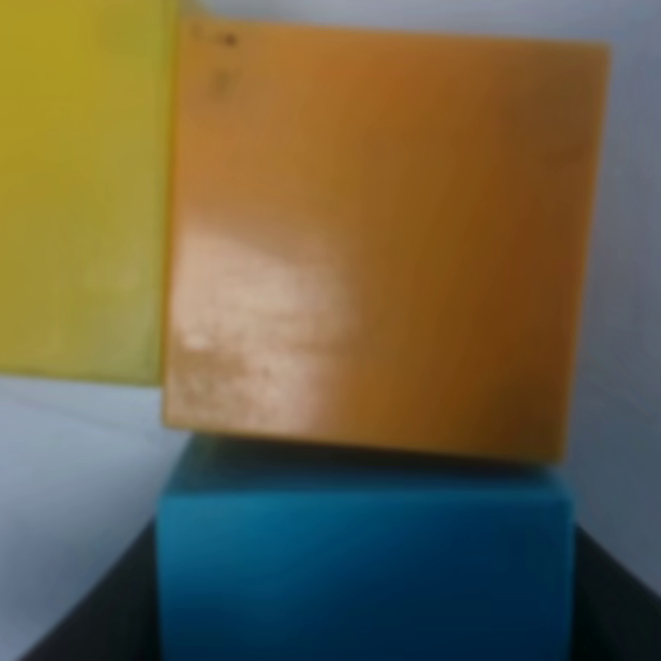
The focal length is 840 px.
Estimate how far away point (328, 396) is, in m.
0.09
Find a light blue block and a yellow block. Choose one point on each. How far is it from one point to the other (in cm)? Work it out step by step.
Light blue block: at (363, 564), depth ~ 9.1 cm
Yellow block: at (14, 180), depth ~ 9.1 cm
Offset across the image ~ 5.6 cm
Depth offset = 9.1 - 9.1 = 0.0 cm
Distance = sqrt(offset across the image**2 + depth offset**2) = sqrt(5.6**2 + 0.0**2) = 5.6 cm
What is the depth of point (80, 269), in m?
0.09
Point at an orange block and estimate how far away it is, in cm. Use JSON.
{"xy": [375, 241], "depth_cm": 9.0}
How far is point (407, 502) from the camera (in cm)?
9.1
